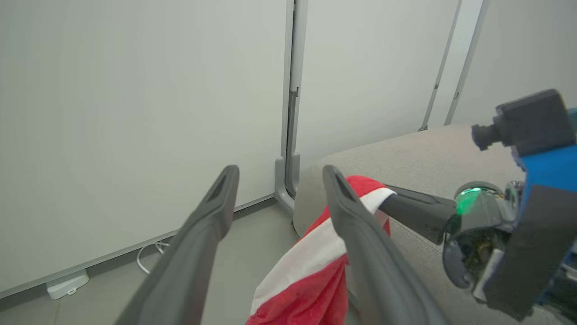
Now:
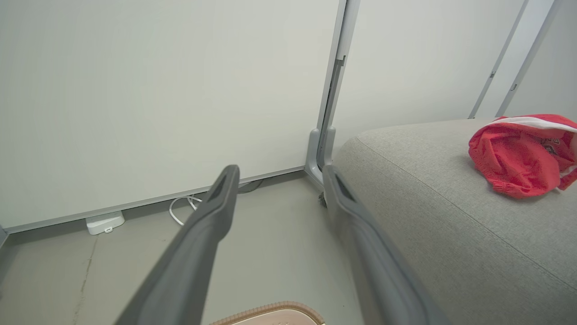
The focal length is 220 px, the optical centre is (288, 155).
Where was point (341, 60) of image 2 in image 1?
[295, 92]
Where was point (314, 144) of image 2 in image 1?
[281, 171]
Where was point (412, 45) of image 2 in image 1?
[359, 70]
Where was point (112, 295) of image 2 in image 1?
out of view
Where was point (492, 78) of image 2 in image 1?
[437, 89]
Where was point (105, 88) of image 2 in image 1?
[55, 148]
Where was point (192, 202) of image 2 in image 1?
[160, 248]
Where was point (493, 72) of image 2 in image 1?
[437, 83]
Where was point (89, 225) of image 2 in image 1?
[50, 289]
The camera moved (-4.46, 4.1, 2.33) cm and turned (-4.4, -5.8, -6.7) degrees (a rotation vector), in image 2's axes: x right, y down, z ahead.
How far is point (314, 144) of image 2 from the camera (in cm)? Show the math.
Same point in image 1: (281, 171)
Lens distortion: small
With the camera's turn undone = (281, 171) rotated by (4.4, 5.8, 6.7) degrees = (302, 154)
Parallax in x = 302 - 314 = -12 px
Pixels from centre = 302 - 288 = 14 px
Depth = (focal length · move right - pixels from centre · move ahead) / parallax = (220 · (-4.46) - 14 · 2.33) / (-12) = (-981.2 - 32.62) / (-12) = -1013.82 / (-12) = 84.5 cm
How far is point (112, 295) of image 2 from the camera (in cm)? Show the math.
Same point in image 1: out of view, so can't triangulate
Depth by eye ≈ 48.4 cm
